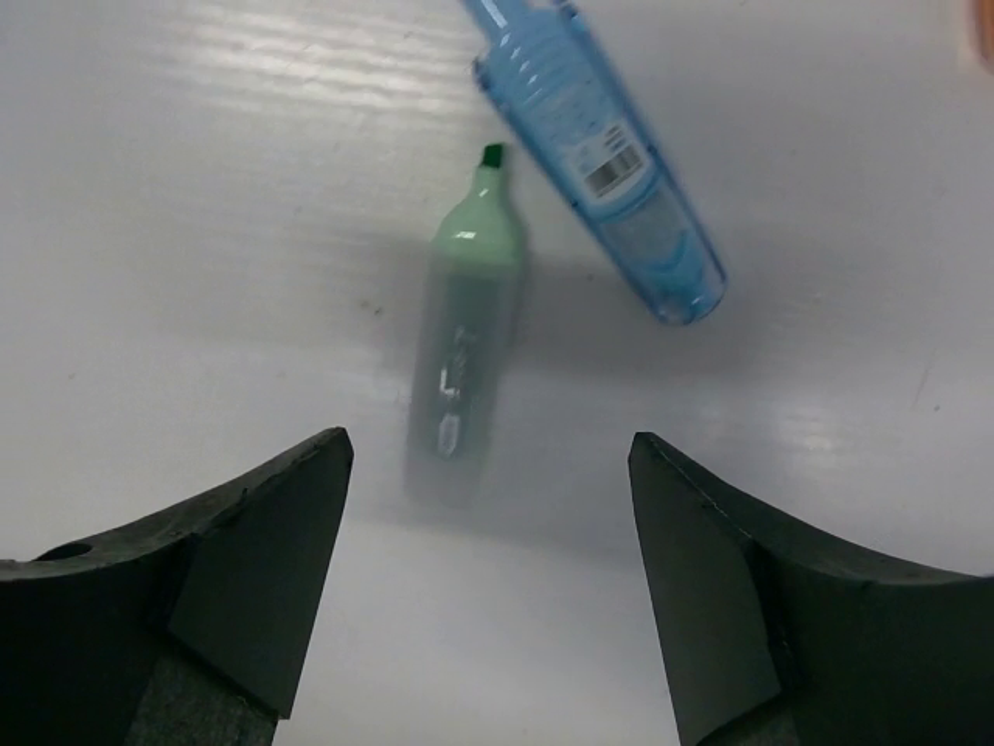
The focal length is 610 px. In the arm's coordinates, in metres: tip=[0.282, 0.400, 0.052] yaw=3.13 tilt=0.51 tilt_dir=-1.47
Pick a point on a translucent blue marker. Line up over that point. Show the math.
Translucent blue marker: pixel (547, 76)
Where the gripper would land: (496, 401)
Error right in the picture ≈ 0.013 m
Error up in the picture ≈ 0.083 m
Picture right, in the arm's axes = (cos(yaw), sin(yaw)) = (cos(3.13), sin(3.13)) = (-1.000, 0.012)
Picture up, in the arm's axes = (-sin(yaw), cos(yaw)) = (-0.012, -1.000)
Move = error right × picture right + error up × picture up = 0.013 × (-1.000, 0.012) + 0.083 × (-0.012, -1.000) = (-0.014, -0.083) m
Goal = tip + move = (0.282, 0.400) + (-0.014, -0.083) = (0.268, 0.317) m
Length of the move = √((-0.014)² + (-0.083)²) = 0.084 m
Lined up before moving (within 0.02 m)? 0.084 ≥ 0.02, so no
